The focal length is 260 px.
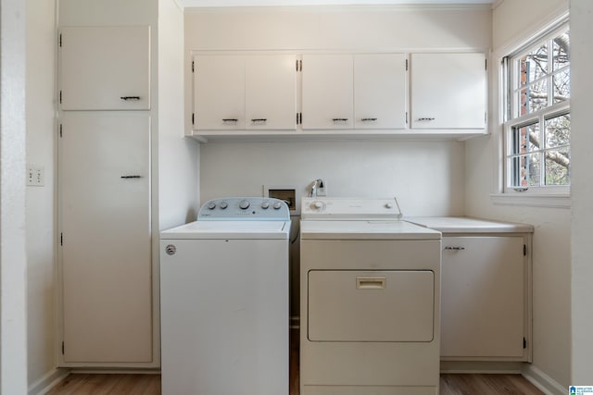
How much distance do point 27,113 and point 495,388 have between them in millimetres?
3000

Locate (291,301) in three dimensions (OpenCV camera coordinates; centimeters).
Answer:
(-4, 84, 215)

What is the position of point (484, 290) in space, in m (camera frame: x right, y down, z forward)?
(1.14, 0.57, 1.60)

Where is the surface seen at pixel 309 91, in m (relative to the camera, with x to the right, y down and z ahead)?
(0.10, -0.75, 1.87)

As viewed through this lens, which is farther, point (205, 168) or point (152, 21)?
point (205, 168)

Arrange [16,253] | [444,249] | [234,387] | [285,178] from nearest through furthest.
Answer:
[16,253], [234,387], [444,249], [285,178]

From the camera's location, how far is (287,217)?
190 centimetres

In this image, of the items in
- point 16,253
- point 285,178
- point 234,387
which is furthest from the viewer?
point 285,178

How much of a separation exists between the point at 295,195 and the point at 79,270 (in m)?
1.48

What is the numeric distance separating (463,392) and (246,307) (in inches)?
53.0

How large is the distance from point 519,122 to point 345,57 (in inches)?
48.9

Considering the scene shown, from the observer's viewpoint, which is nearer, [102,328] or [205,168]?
[102,328]

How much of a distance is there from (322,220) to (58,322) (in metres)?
1.72

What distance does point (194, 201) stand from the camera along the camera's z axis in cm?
211

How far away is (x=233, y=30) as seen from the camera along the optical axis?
6.16 ft

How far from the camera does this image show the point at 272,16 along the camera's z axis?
6.16 ft

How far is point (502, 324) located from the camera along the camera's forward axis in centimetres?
160

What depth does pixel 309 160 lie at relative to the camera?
2.19 metres

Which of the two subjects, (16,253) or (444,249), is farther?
(444,249)

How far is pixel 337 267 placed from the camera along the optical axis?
1.36 m

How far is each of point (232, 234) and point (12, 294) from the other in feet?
2.97

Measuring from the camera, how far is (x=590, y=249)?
484mm

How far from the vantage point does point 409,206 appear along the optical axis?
2.19 m
